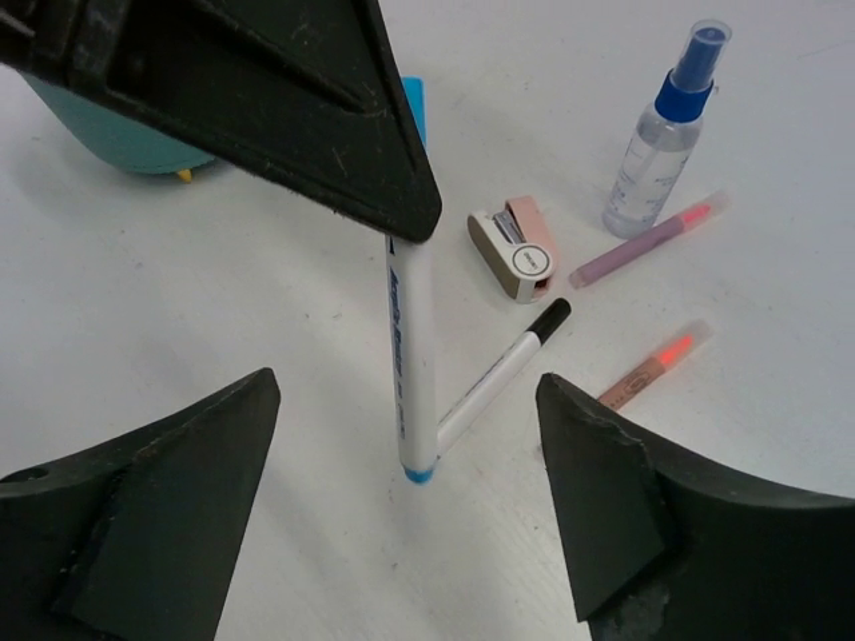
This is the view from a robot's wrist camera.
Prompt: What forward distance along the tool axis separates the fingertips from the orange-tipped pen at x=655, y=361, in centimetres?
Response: The orange-tipped pen at x=655, y=361 lies ahead of the gripper tips, along the gripper axis, by 8.6 cm.

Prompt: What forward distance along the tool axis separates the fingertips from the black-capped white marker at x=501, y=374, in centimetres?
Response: The black-capped white marker at x=501, y=374 lies ahead of the gripper tips, along the gripper axis, by 8.3 cm.

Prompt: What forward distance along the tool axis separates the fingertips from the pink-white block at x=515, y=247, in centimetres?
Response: The pink-white block at x=515, y=247 lies ahead of the gripper tips, along the gripper axis, by 14.7 cm.

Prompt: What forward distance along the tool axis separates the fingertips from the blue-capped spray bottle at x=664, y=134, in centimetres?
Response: The blue-capped spray bottle at x=664, y=134 lies ahead of the gripper tips, along the gripper axis, by 16.1 cm.

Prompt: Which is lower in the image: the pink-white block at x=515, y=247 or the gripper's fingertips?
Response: The gripper's fingertips are lower in the image.

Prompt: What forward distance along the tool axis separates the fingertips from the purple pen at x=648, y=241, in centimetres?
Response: The purple pen at x=648, y=241 lies ahead of the gripper tips, along the gripper axis, by 16.5 cm.

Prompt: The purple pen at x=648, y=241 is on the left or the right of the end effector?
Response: Aligning the TCP with the purple pen at x=648, y=241 requires a shift to the right.

